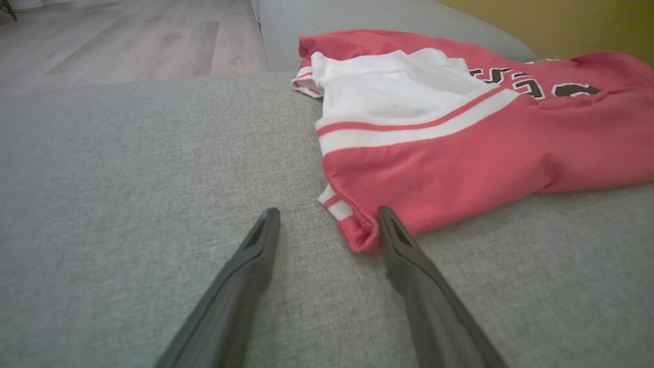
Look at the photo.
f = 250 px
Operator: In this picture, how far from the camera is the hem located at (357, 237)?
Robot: 0.098 meters
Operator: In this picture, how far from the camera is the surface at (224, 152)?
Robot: 0.134 meters
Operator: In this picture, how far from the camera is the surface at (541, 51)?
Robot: 0.571 meters
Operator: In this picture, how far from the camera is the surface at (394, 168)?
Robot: 0.109 meters
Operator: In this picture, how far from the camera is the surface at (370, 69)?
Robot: 0.180 meters
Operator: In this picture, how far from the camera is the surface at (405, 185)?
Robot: 0.107 meters
